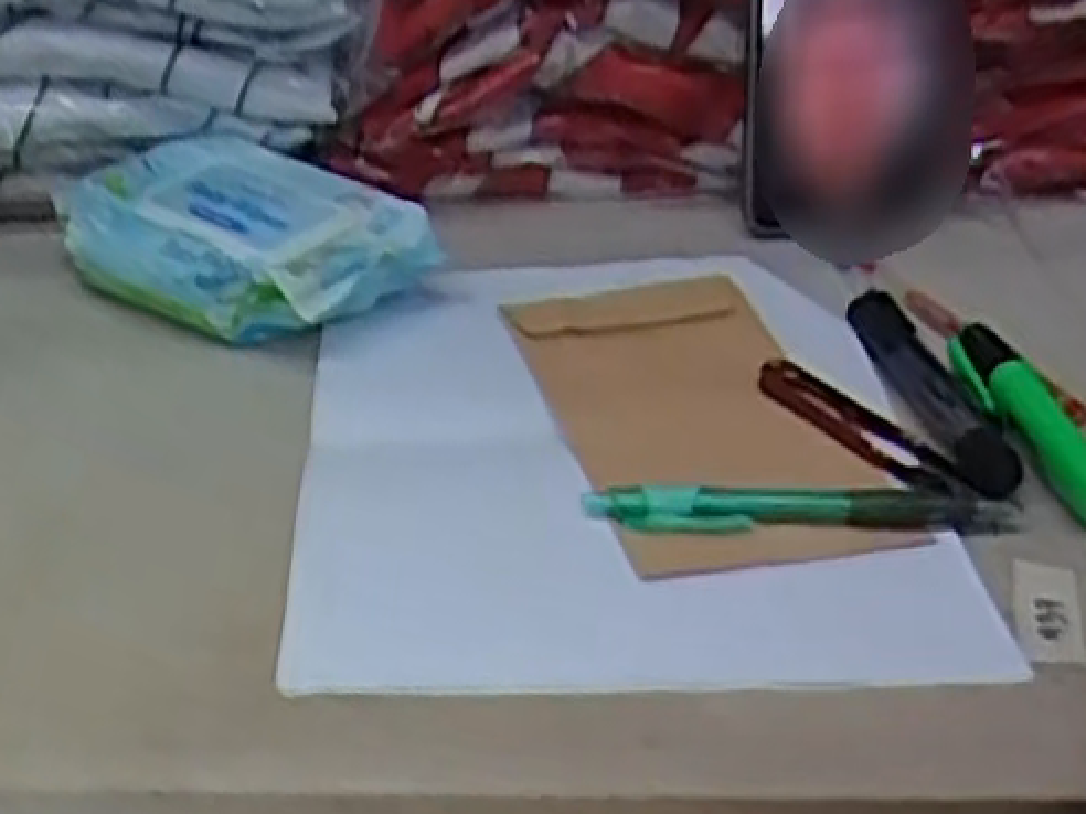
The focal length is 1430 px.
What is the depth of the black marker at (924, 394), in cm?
54.3
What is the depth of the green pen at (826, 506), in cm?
47.5
